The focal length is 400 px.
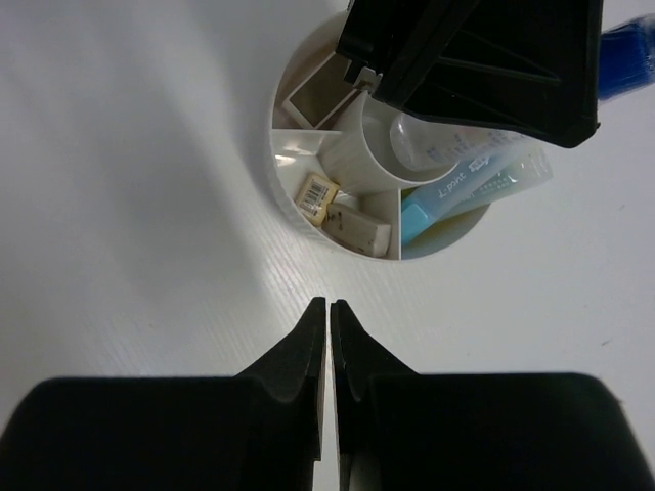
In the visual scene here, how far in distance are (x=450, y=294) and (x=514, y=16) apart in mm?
265

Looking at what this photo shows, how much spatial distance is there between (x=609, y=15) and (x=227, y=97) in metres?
0.356

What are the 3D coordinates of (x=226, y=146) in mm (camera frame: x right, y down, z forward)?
(-80, -77, 298)

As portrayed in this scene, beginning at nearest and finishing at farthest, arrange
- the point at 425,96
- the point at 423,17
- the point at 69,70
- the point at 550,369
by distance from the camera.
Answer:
1. the point at 423,17
2. the point at 425,96
3. the point at 69,70
4. the point at 550,369

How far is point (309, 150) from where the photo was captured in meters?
0.264

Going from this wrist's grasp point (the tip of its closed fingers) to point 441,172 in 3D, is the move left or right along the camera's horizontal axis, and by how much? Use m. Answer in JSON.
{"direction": "right", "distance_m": 0.059}

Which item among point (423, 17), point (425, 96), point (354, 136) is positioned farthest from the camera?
point (354, 136)

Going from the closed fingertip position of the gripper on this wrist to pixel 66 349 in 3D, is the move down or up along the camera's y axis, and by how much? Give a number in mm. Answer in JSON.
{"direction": "down", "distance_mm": 48}

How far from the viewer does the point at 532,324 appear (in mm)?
372

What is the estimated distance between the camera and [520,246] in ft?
1.192

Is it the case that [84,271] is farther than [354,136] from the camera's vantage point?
Yes

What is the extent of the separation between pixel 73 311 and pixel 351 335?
25.7 cm

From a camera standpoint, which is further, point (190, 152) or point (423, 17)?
point (190, 152)

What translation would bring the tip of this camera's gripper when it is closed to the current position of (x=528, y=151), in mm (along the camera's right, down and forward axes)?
(103, -73, 58)

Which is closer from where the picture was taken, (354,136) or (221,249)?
(354,136)

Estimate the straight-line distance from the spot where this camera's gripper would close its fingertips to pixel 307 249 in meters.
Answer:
0.170

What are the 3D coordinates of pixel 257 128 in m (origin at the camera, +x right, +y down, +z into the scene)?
(-0.058, -0.092, 0.302)

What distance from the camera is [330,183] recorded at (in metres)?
0.275

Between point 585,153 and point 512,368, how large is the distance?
0.697ft

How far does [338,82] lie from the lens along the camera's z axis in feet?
0.801

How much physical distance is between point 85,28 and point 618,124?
45.5 centimetres

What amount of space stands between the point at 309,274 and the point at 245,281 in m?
0.050

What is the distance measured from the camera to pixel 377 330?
0.335 m

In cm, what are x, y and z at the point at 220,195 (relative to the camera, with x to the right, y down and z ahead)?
(-8.5, -4.1, 29.9)

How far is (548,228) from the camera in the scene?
369 millimetres

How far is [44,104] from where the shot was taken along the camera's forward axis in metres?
0.268

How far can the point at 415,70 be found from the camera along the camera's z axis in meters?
0.112
